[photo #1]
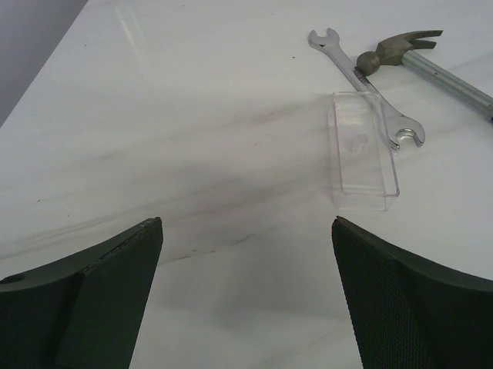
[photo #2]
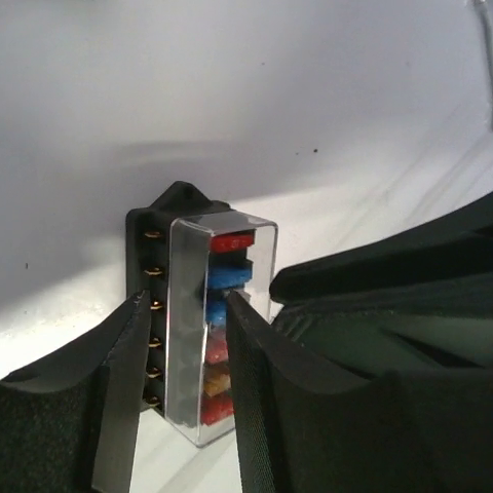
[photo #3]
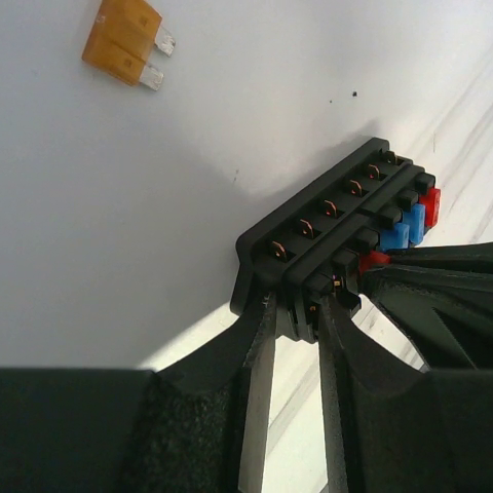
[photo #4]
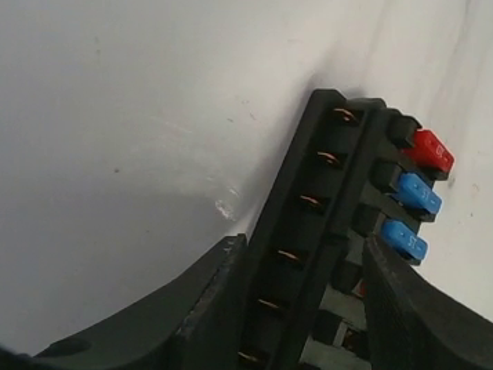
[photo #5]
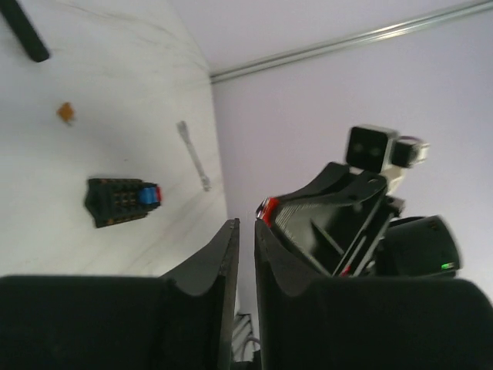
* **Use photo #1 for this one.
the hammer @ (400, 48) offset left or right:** 0.142 m right
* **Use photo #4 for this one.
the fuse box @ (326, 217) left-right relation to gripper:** right
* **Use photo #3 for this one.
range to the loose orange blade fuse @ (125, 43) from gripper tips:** 0.093 m
